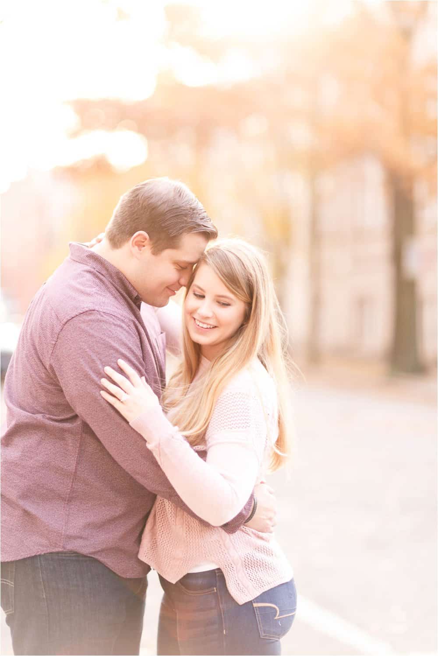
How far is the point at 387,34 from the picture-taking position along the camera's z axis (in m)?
15.8

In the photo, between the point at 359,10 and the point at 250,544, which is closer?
the point at 250,544

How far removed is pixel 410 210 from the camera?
17.7m

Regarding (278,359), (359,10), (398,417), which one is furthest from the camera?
(359,10)

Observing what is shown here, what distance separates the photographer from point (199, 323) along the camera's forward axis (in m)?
2.64

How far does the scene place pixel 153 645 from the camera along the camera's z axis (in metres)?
4.16

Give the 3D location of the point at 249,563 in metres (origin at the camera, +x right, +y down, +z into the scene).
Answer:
(0.10, 0.74, 2.44)

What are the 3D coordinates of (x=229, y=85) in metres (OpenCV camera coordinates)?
(0.23, -5.29, 16.84)

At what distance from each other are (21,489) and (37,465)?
88mm

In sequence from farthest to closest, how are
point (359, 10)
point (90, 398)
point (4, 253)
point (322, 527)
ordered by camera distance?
point (4, 253) > point (359, 10) > point (322, 527) > point (90, 398)

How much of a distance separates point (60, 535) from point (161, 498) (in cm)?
37

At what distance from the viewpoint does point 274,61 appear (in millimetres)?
16781

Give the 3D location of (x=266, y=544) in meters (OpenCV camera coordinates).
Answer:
(0.16, 0.70, 2.51)

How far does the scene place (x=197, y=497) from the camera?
86.2 inches

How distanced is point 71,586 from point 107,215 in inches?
886

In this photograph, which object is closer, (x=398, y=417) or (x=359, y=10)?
(x=398, y=417)

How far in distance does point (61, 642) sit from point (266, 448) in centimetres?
86

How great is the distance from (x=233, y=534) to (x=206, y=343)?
0.64 m

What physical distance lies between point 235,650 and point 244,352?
0.94 m

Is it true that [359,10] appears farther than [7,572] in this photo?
Yes

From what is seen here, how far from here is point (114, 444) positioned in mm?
2238

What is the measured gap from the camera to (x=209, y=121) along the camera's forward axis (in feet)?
58.2

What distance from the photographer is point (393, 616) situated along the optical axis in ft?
15.4
